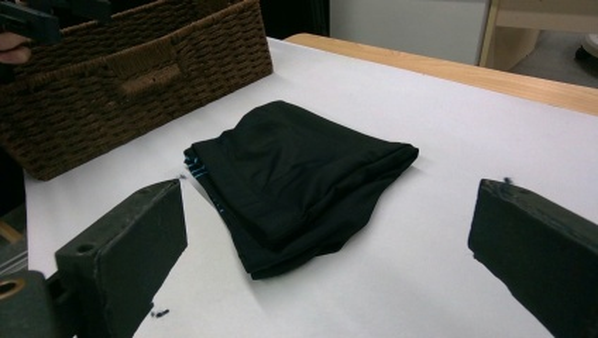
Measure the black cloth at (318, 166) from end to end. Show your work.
True span ≈ 16.7 cm
Edges: (224, 220), (372, 137)
Span in the image = √((372 − 224)² + (220 − 137)²) = 170 px
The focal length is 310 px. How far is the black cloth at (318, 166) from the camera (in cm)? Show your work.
Distance from the camera = focal length × true span / span in the image = 310 × 16.7 / 170 = 30.5 cm
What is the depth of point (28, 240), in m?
0.306
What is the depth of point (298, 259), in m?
0.231
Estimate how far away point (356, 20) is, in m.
1.720
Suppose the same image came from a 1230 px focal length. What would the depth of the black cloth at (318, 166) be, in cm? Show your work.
Distance from the camera = focal length × true span / span in the image = 1230 × 16.7 / 170 = 120.8 cm
